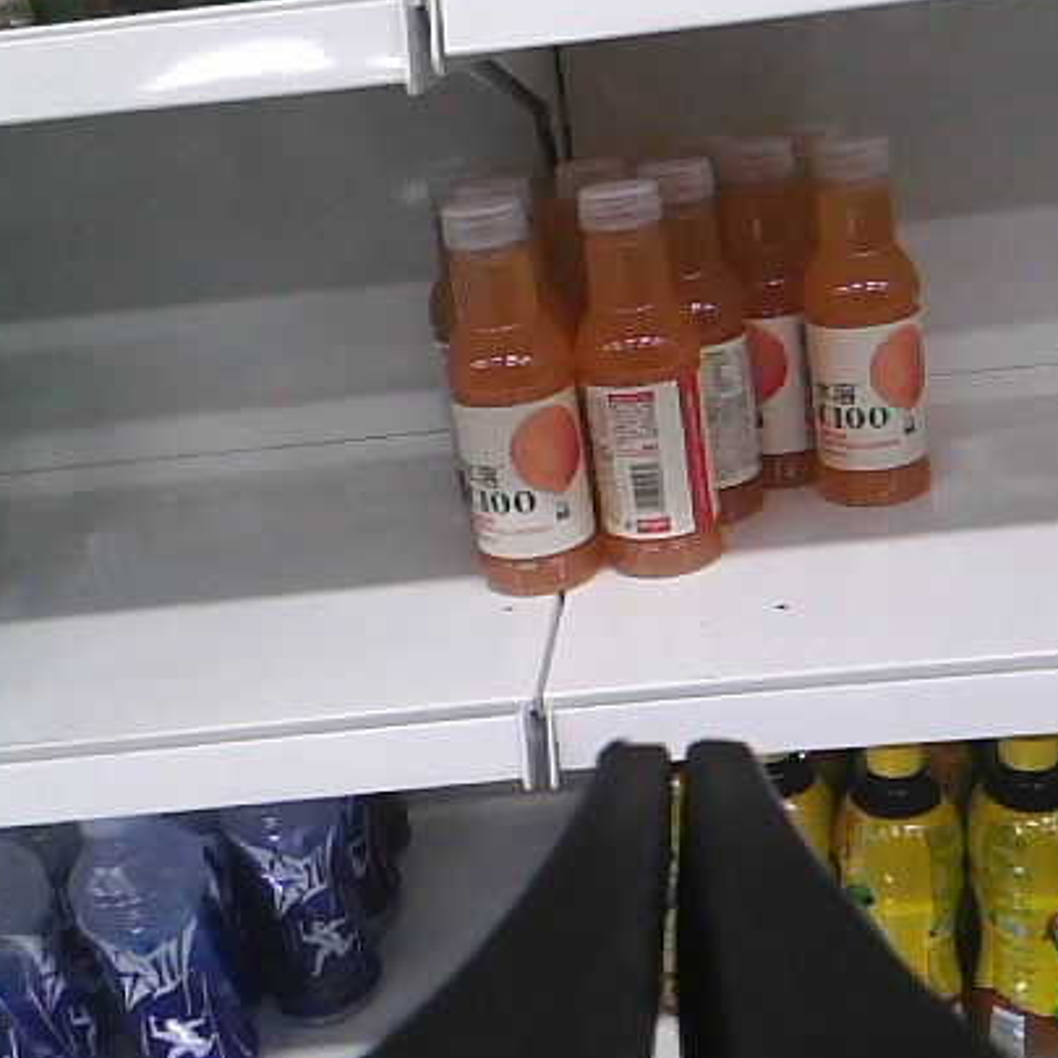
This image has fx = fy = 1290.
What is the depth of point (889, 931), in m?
0.691
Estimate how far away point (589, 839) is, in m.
0.096
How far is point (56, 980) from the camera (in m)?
0.731
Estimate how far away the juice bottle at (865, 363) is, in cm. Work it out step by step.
True span ≈ 19.9 cm
Edge pixels: (852, 136), (874, 506)
Span in pixels = √((874 - 852)² + (506 - 136)²) = 371 px
Distance = focal length × true span / span in pixels = 1290 × 19.9 / 371 = 69.2 cm
